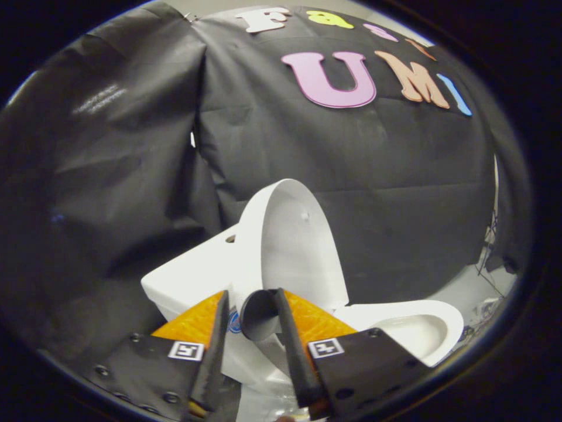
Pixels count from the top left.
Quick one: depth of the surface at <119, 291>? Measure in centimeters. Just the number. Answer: 19.4
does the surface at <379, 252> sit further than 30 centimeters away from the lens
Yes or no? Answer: yes
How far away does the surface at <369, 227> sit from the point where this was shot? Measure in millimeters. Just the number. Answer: 589
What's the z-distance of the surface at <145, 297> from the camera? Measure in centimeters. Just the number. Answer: 23.2
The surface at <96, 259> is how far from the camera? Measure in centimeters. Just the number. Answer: 17.5
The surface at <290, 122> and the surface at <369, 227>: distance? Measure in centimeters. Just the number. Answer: 45.5
